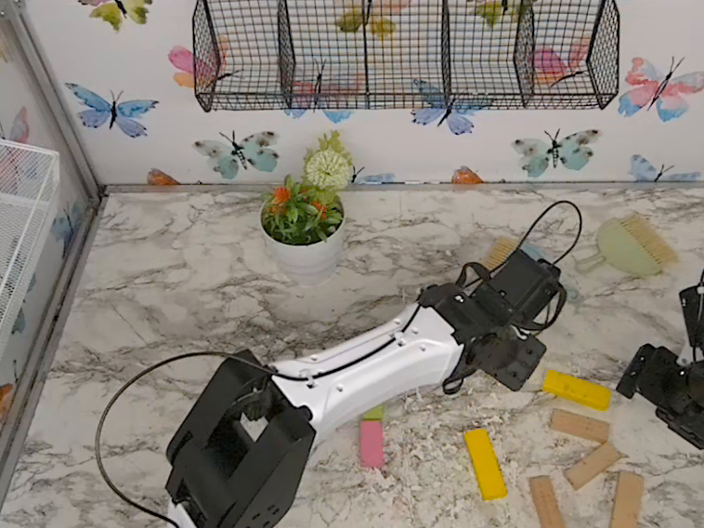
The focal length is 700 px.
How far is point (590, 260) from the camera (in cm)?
113.5
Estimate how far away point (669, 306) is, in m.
1.078
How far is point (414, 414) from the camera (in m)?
0.965
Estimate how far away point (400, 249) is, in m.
1.149
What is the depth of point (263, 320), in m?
1.061
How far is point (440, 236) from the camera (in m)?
1.168
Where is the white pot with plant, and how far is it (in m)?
(303, 215), 0.976 m
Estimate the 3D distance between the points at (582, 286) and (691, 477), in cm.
31.8
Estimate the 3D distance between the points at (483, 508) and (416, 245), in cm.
44.1
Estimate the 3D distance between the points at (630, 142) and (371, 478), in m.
0.706
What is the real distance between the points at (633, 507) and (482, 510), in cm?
19.1
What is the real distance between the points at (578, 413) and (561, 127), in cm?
48.8
